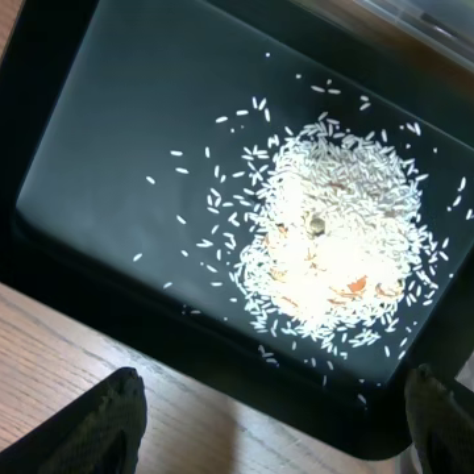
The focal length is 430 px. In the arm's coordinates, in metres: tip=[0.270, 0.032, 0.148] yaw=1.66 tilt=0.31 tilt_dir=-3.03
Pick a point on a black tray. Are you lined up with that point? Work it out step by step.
Black tray: at (103, 100)
Where the gripper would land: (271, 257)
Gap right in the picture ≈ -0.096 m
Gap up in the picture ≈ 0.087 m
Picture right, in the arm's axes = (cos(yaw), sin(yaw)) = (cos(1.66), sin(1.66)) = (-0.089, 0.996)
Picture up, in the arm's axes = (-sin(yaw), cos(yaw)) = (-0.996, -0.089)
Move = gap right · picture right + gap up · picture up = -0.096 · (-0.089, 0.996) + 0.087 · (-0.996, -0.089) = (-0.078, -0.103) m
Goal = tip + move = (0.270, 0.032) + (-0.078, -0.103) = (0.192, -0.071) m
Length of the move = √((-0.078)² + (-0.103)²) = 0.129 m
Lined up (within 0.02 m)? 0.129 ≥ 0.02, so no
